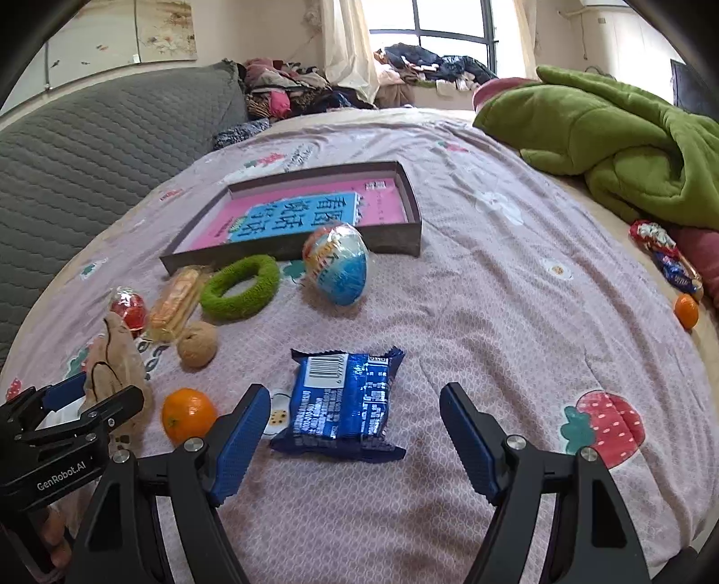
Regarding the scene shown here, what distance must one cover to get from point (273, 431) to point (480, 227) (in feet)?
0.927

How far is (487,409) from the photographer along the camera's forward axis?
0.458ft

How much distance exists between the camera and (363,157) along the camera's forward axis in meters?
0.506

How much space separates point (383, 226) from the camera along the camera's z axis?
0.789ft

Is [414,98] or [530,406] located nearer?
[530,406]

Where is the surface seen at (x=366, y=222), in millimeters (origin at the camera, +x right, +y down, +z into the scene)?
(11, -106, 306)

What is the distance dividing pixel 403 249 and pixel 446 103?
9.224 feet

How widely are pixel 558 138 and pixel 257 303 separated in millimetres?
681

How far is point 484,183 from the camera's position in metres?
0.373

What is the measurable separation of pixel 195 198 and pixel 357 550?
24.74 inches

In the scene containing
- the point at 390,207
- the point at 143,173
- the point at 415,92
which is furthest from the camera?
the point at 415,92

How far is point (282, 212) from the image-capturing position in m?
0.352

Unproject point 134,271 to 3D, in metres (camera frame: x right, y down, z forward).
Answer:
(-0.327, -0.064, 0.304)

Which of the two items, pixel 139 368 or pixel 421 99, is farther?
pixel 421 99

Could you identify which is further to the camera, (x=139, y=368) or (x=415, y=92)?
(x=415, y=92)

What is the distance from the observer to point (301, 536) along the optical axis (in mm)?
102

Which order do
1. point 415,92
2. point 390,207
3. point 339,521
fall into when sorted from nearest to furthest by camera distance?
point 339,521 < point 390,207 < point 415,92

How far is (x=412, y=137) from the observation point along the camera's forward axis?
23.11 inches

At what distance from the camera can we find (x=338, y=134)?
2.229 ft

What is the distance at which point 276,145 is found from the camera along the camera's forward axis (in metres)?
0.685

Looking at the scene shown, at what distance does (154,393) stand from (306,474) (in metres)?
0.138

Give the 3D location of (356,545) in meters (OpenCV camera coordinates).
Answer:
(0.000, 0.111, 0.098)

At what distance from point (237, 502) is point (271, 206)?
37.7 cm
